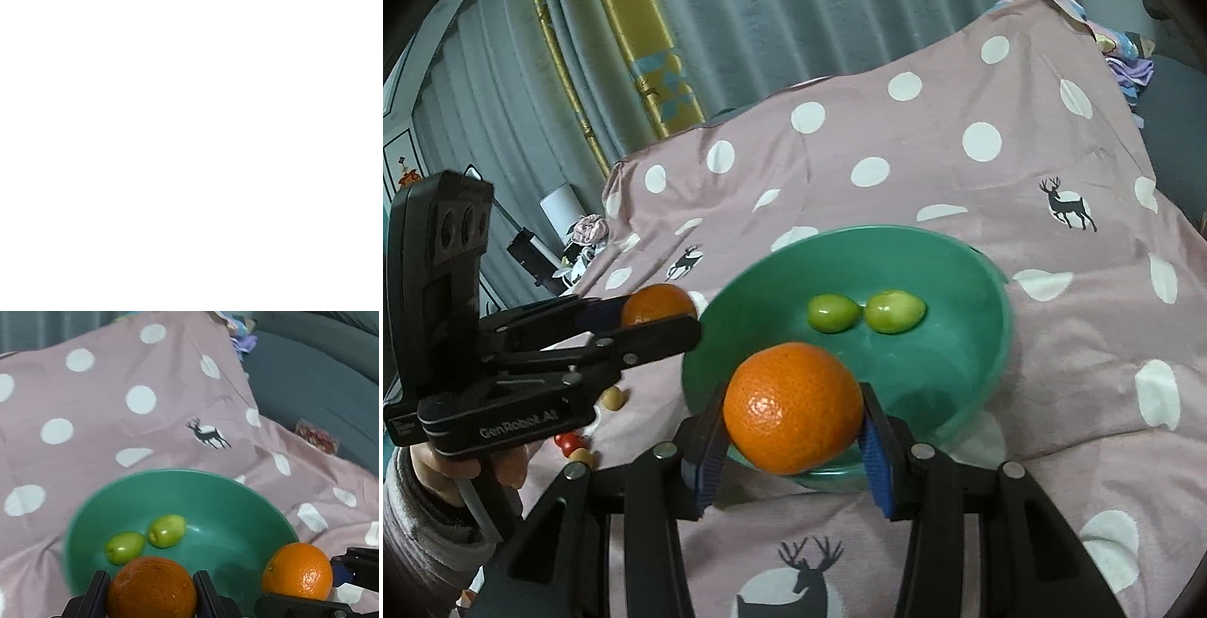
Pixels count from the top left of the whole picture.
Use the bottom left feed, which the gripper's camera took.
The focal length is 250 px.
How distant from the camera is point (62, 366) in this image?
49.2cm

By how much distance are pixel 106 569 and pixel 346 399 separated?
734mm

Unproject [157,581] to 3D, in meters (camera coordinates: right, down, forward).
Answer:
(-0.012, 0.046, 0.089)

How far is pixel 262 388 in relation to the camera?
0.685 m

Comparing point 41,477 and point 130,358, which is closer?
point 41,477

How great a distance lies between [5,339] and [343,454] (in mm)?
1183

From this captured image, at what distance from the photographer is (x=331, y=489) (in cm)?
51.5

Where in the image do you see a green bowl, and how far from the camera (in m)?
(254, 500), 0.257 m

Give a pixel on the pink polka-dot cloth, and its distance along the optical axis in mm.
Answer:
(35, 465), 371 mm

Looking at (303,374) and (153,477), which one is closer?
(153,477)

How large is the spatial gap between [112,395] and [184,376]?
175 mm

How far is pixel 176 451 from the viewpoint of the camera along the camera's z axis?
46.5 cm

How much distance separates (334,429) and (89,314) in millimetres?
1001

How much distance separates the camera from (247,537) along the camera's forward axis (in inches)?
10.59

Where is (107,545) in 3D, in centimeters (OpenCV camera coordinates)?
(-8.4, 8.2, 23.3)

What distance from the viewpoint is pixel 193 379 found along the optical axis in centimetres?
57.5

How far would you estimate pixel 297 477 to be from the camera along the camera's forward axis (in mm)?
515

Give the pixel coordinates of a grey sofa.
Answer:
(353,373)

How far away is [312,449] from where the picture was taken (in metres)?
0.572

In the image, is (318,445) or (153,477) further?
(318,445)
